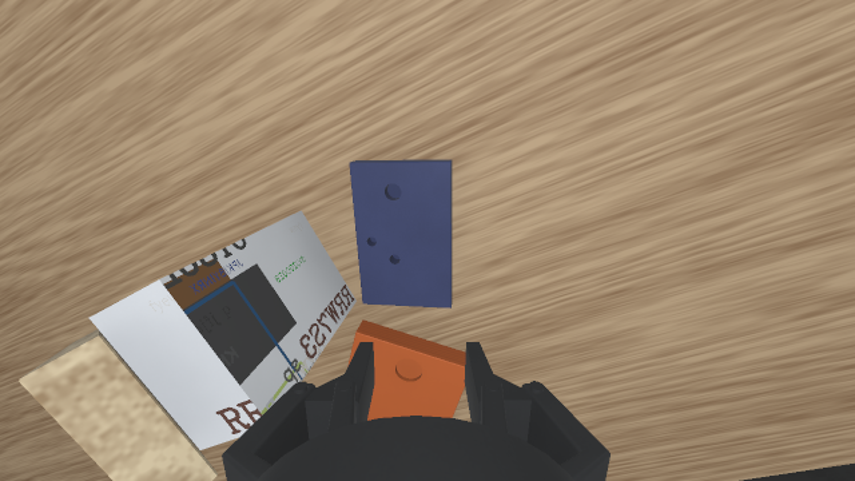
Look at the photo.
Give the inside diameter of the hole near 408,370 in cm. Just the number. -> 1.9
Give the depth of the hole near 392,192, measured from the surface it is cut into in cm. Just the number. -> 0.7
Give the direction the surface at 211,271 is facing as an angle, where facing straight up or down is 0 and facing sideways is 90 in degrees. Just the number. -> 90
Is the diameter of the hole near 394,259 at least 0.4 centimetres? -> yes
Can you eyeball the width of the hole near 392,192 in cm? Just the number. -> 1.0
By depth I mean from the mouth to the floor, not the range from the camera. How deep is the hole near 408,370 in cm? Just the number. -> 0.3
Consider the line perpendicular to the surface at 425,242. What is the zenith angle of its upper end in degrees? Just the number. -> 0
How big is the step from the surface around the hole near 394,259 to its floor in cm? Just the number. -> 0.8
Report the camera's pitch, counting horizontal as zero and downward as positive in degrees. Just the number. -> 70
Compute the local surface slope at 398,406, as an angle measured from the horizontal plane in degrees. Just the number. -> 0
